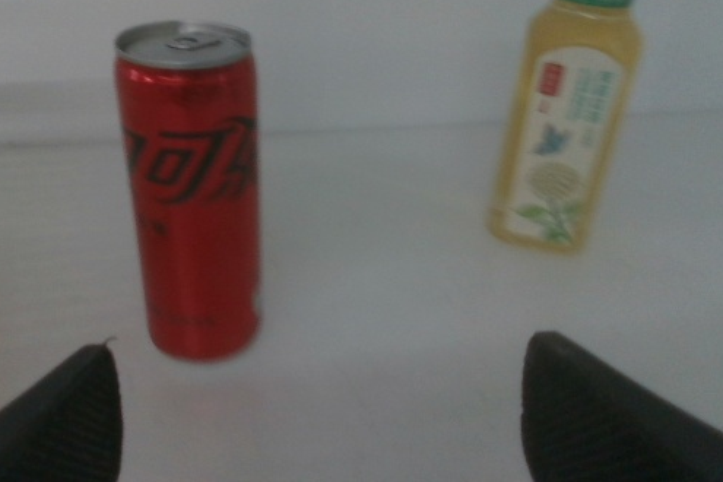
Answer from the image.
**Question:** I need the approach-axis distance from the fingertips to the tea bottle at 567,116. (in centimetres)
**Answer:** 26.3 centimetres.

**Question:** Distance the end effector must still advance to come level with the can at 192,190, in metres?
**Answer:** 0.147 metres.

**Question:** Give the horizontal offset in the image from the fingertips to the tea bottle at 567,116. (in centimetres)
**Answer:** 14.7 centimetres to the right.

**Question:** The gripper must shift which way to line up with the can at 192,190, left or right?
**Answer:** Left.

